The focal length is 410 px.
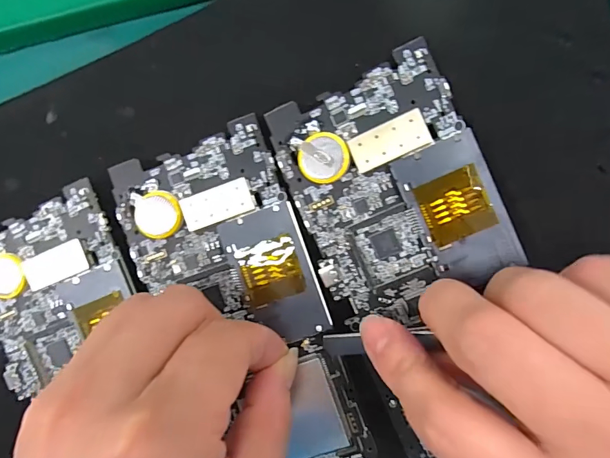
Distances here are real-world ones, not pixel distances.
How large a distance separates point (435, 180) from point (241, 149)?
0.265 ft

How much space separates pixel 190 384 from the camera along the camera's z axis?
0.113 meters

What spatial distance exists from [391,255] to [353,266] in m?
0.016

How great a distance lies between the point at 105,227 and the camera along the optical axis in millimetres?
182

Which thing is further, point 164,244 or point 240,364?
point 164,244

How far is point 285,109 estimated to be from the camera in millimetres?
166

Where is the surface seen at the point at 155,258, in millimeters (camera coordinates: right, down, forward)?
(-66, 13, 178)

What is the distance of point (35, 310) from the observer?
187 mm

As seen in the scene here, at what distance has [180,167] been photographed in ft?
0.577

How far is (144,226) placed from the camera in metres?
0.176

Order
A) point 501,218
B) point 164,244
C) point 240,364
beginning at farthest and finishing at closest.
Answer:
point 164,244, point 501,218, point 240,364

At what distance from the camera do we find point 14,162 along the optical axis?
194 millimetres

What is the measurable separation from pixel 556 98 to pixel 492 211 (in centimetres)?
5.1

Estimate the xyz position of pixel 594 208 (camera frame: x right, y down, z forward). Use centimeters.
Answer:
(11.4, -0.8, 16.0)

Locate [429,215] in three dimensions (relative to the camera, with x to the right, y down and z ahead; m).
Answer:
(0.049, -0.005, 0.160)

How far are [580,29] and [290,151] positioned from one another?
11.8cm

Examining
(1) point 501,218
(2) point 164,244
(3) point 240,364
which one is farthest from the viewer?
(2) point 164,244

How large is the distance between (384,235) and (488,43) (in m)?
0.085

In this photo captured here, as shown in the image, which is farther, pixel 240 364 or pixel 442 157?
pixel 442 157

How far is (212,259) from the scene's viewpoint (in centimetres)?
17.6

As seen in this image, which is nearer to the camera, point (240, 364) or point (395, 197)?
point (240, 364)

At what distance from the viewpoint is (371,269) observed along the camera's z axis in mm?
167

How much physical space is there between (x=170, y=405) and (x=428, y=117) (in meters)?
0.133
